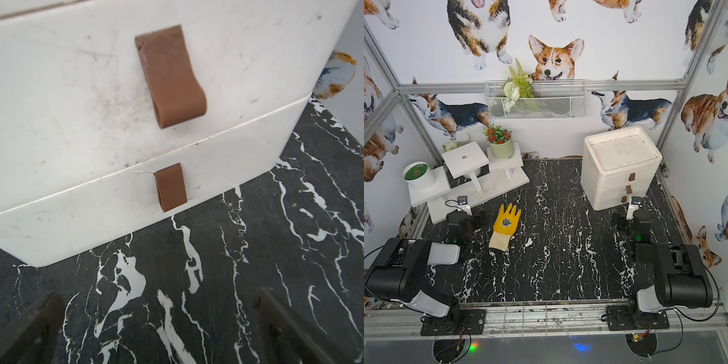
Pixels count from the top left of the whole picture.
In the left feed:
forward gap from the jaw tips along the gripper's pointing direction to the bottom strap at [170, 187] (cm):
7.3
